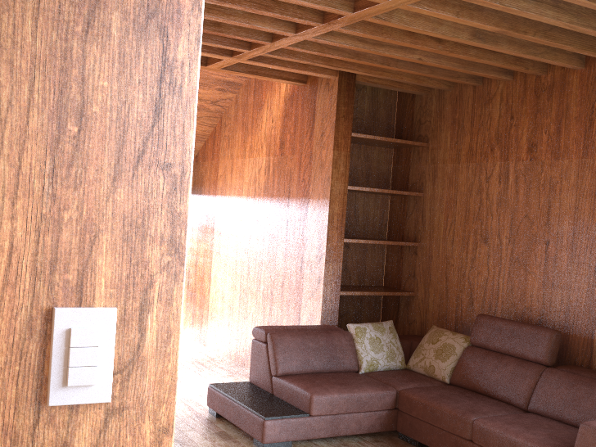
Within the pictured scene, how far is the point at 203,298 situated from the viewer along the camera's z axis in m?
6.94

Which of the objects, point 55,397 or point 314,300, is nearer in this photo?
point 55,397

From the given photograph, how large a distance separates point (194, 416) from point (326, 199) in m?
1.73

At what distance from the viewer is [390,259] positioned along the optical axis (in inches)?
230

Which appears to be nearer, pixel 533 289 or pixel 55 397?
pixel 55 397

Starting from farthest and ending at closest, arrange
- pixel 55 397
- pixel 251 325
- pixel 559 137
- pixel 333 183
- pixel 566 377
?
pixel 251 325
pixel 333 183
pixel 559 137
pixel 566 377
pixel 55 397

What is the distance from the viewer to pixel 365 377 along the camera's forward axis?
4602mm

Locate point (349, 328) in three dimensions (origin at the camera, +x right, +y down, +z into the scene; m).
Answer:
(0.35, 0.71, 4.90)

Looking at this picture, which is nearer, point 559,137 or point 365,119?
point 559,137

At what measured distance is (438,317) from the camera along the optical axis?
5313 mm

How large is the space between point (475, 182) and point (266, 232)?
1737mm

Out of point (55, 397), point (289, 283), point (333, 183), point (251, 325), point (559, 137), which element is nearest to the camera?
point (55, 397)

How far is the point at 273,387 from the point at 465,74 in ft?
8.07

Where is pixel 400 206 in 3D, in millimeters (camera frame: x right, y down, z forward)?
(811, -132, 5762)

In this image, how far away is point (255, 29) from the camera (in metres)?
4.17

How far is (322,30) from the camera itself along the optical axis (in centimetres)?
386

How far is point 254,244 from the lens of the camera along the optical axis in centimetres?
608

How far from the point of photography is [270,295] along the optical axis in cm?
578

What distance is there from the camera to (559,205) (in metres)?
4.44

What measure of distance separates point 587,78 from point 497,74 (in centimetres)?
61

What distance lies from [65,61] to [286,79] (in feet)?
15.0

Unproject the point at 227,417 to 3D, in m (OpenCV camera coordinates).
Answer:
(-0.43, 1.17, 4.36)

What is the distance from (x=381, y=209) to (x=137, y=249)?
4964mm
